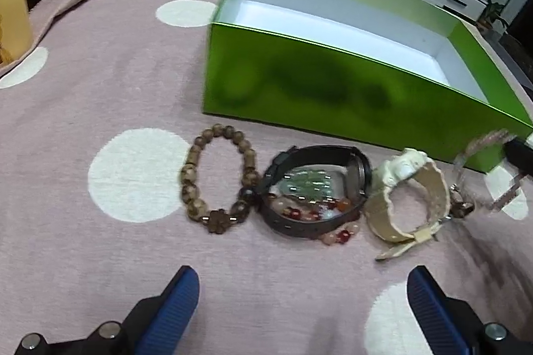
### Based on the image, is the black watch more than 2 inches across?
yes

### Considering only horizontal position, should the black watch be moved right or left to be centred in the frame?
left

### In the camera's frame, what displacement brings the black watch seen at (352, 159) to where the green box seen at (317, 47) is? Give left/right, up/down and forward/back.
0.9 inches left, 2.5 inches up, 1.2 inches back

